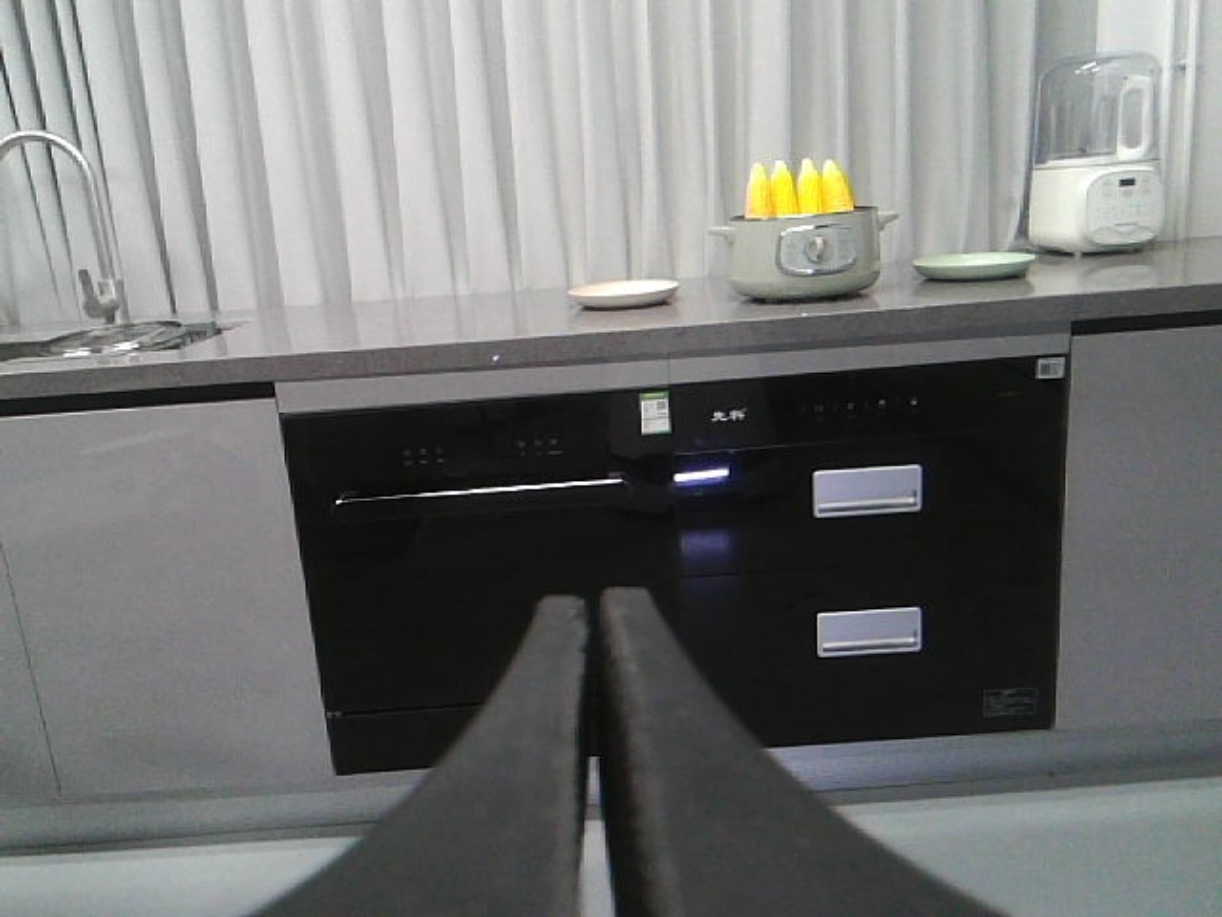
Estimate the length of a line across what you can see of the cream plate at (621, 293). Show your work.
Physical span ~ 17.1 cm
Endpoints: (574, 299), (675, 288)
Span in the image = sqrt((675 - 574)**2 + (299 - 288)**2) = 102 px
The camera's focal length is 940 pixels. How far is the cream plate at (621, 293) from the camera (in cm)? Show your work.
Distance = focal length * physical span / span in the image = 940 * 17.1 / 102 = 157.6 cm
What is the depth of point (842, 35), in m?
1.841
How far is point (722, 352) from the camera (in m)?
1.391
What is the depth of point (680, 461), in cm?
143.2
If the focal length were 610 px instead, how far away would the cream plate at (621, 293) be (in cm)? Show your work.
Distance = focal length * physical span / span in the image = 610 * 17.1 / 102 = 102.3 cm
